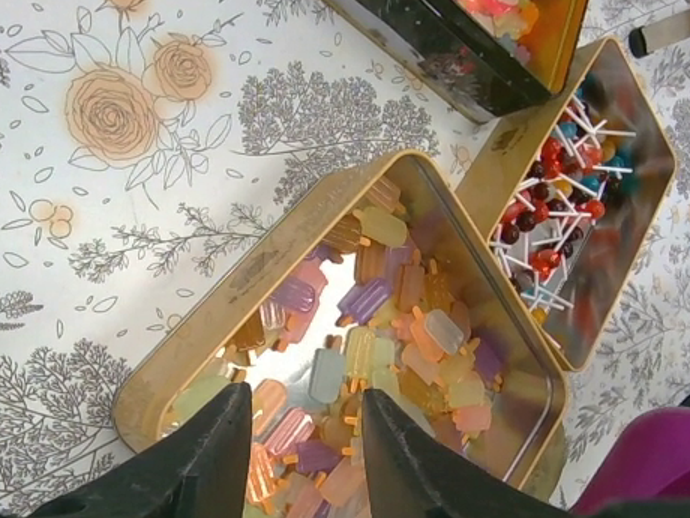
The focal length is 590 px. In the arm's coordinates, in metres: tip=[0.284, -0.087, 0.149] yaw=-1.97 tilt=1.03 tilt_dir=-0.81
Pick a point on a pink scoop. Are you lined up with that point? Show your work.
Pink scoop: pixel (674, 451)
Where the gripper would land if lowered straight down: (183, 380)
Gap right in the image ≈ 0.211 m
Gap up in the image ≈ -0.036 m
Image right, in the arm's axes = (cos(yaw), sin(yaw)) = (cos(-1.97), sin(-1.97)) = (-0.389, -0.921)
Image up, in the arm's axes = (-sin(yaw), cos(yaw)) = (0.921, -0.389)
Move = gap right × image right + gap up × image up = 0.211 × (-0.389, -0.921) + (-0.036) × (0.921, -0.389) = (-0.115, -0.180) m
Target = tip + move = (0.284, -0.087) + (-0.115, -0.180) = (0.169, -0.267) m
Distance to move = √((-0.115)² + (-0.180)²) = 0.214 m
Lined up (within 0.02 m)? 0.214 ≥ 0.02, so no
